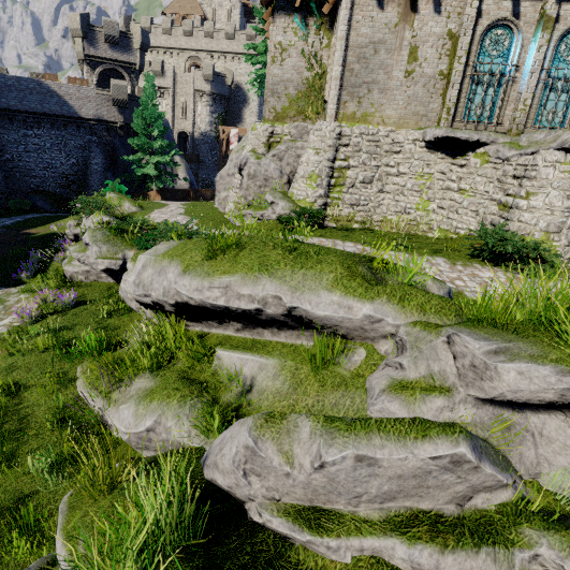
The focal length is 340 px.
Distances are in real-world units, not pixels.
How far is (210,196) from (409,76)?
2141 cm

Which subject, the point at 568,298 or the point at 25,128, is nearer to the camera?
the point at 568,298

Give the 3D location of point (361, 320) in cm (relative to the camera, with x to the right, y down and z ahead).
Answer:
(111, 51, 524)

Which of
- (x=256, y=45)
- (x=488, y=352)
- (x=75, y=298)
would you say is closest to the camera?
(x=488, y=352)

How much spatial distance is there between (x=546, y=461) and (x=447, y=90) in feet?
49.6

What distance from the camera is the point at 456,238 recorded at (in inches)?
544

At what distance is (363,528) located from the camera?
3.15 metres

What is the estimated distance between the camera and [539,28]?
1371cm

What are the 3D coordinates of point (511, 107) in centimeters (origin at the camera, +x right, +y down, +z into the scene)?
(967, -766, 1499)

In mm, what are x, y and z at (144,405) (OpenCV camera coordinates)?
(-2421, 2035, 5856)

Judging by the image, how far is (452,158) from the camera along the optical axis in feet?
46.7

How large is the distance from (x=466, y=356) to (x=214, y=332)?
510 centimetres

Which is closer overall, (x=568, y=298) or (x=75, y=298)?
(x=568, y=298)

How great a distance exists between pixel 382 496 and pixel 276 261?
3942 mm

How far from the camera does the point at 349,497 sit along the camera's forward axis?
3.22 metres

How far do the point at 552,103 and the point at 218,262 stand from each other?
16813 millimetres

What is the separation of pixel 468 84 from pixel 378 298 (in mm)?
14376

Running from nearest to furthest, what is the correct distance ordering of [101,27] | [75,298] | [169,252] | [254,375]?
[254,375], [169,252], [75,298], [101,27]

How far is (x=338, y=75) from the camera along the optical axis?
47.1 feet

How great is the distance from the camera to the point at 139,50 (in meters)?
31.7

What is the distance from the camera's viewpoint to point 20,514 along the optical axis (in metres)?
5.22

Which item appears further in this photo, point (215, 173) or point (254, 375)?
point (215, 173)

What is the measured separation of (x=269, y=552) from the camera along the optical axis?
10.9ft
